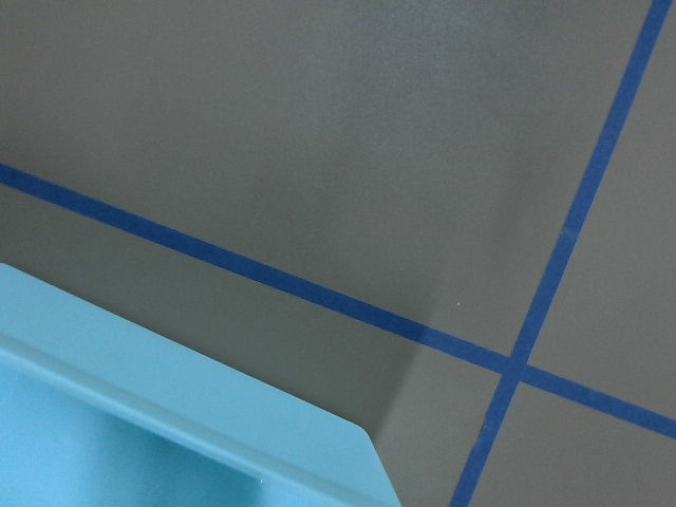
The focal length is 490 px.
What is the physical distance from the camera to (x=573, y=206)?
0.256m

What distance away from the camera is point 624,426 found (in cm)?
26.4

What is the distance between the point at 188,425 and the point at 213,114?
0.512 feet

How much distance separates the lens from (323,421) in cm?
24.0

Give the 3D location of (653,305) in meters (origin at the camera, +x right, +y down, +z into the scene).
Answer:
(0.169, 0.029, 0.260)

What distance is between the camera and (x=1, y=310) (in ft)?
0.619

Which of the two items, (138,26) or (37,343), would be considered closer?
(37,343)

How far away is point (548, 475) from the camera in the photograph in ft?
0.867

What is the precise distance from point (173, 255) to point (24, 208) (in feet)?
0.263

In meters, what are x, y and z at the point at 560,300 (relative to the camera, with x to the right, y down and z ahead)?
(0.118, 0.026, 0.259)

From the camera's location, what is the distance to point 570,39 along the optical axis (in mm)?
252

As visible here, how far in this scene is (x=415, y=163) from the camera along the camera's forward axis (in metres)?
0.254

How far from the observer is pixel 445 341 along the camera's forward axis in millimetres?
259

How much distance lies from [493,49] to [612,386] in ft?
0.623

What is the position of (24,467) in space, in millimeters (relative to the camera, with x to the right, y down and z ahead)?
(-166, 114, 256)

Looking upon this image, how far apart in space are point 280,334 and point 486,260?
11.5cm

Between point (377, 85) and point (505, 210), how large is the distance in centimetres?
9.3

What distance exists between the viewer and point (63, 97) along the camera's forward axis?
249mm

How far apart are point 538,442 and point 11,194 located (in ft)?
1.008

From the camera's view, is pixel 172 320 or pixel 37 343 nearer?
pixel 37 343
